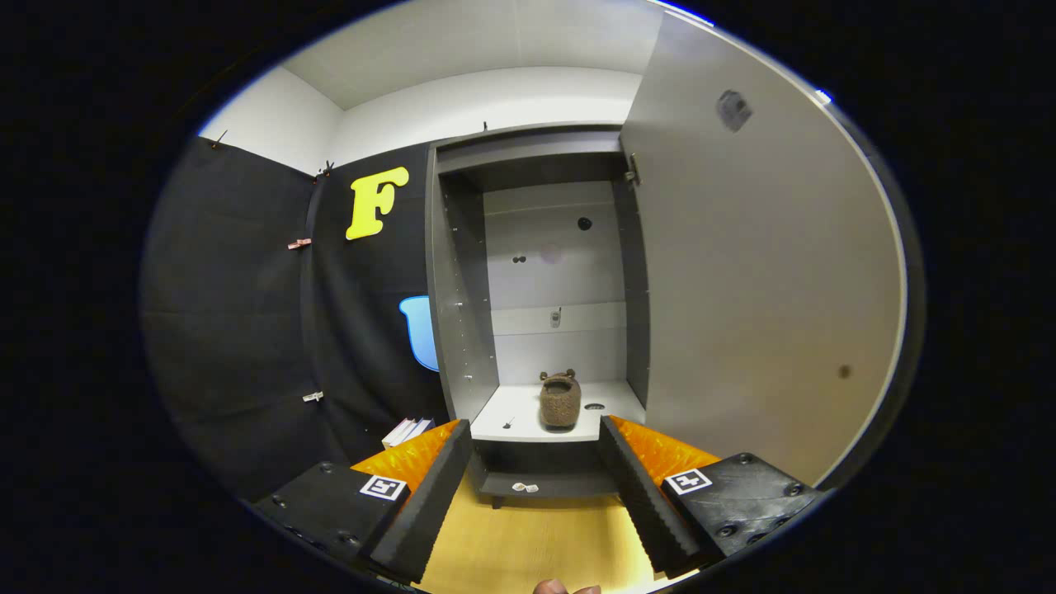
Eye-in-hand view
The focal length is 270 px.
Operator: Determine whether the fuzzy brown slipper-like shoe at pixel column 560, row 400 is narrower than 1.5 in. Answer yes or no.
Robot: No.
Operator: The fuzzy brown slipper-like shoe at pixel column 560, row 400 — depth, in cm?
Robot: 43 cm.
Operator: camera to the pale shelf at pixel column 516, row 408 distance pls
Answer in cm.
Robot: 52 cm.
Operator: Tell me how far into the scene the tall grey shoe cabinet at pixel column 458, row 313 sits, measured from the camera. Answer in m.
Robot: 0.47 m.
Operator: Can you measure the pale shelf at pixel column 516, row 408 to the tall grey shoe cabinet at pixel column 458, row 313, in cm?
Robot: 25 cm.
